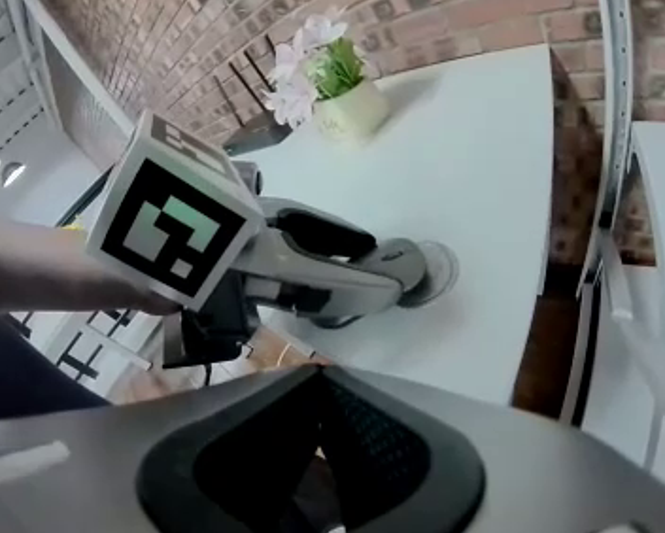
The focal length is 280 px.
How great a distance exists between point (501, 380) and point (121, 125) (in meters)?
2.047

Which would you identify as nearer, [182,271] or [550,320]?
[182,271]

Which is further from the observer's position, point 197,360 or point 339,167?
point 339,167

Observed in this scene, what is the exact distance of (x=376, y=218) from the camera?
0.970 feet

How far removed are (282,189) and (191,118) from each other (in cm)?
115.0

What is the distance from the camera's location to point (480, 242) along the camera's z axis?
0.707ft

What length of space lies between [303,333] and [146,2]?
129.6cm

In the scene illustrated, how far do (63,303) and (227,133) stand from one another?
1.239m

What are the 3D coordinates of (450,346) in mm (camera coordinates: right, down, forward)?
(78, 55, 183)

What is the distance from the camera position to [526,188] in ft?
0.721

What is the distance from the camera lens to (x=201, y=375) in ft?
4.579

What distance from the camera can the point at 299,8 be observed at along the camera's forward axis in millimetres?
520

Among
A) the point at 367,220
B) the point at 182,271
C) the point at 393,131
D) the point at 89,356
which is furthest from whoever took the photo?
the point at 89,356

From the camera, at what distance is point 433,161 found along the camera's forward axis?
1.008 feet

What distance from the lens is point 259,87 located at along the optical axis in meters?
0.822

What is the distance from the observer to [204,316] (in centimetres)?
14.7

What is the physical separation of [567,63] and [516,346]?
0.551 m

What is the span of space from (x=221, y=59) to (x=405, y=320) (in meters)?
1.034

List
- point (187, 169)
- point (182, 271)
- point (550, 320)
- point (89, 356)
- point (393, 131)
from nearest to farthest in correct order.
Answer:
point (187, 169)
point (182, 271)
point (393, 131)
point (550, 320)
point (89, 356)

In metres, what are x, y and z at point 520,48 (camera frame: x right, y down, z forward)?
(0.353, -0.387, 0.376)

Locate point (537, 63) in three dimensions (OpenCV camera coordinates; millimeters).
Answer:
(328, -306, 322)

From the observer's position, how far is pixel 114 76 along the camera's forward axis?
4.119 ft

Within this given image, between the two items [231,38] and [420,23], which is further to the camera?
[231,38]
